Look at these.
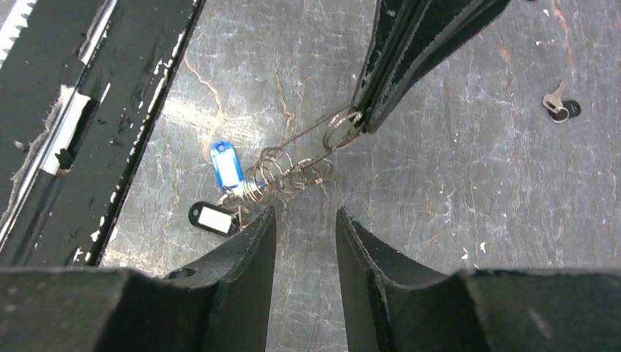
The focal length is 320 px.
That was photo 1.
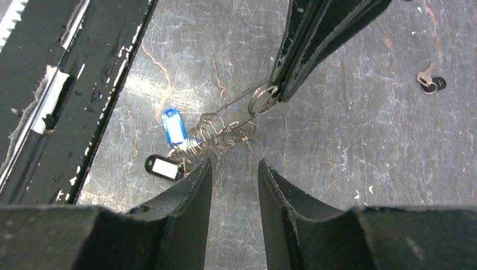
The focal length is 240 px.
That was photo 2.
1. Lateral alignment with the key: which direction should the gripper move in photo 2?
Right.
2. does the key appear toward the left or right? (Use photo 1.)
Right.
